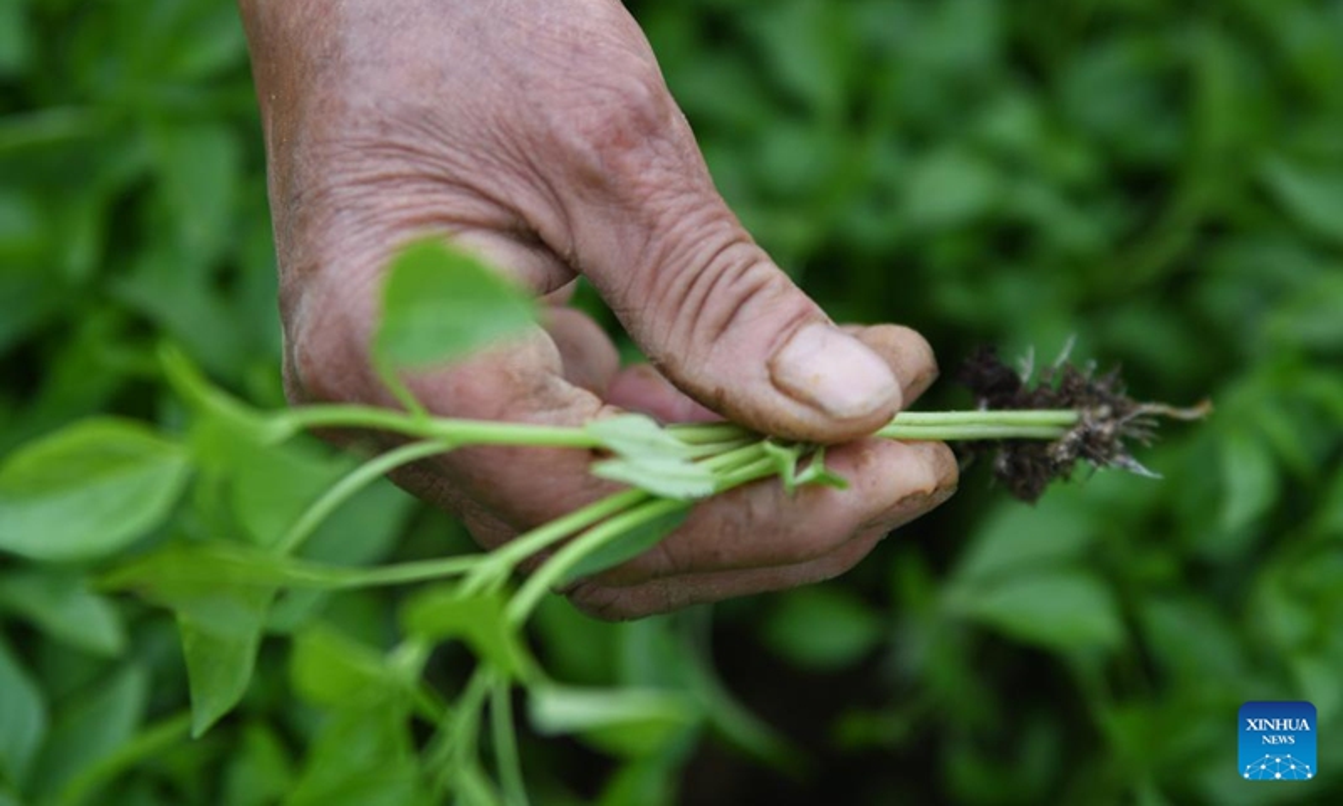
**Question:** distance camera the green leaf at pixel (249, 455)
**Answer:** about 32.7 centimetres

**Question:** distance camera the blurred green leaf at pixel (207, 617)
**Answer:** about 34.0 centimetres

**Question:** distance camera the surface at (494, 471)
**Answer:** about 40.2 centimetres

